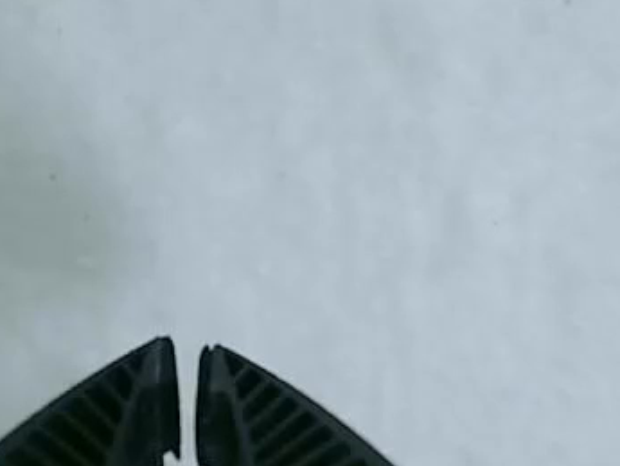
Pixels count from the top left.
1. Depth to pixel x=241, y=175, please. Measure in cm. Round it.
16
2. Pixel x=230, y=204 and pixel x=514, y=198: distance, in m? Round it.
0.06
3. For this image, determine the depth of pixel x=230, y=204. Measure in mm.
166
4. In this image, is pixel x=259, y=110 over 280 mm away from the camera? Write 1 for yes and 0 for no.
0
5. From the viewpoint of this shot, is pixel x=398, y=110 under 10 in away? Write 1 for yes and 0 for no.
1
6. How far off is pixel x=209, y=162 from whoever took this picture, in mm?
163
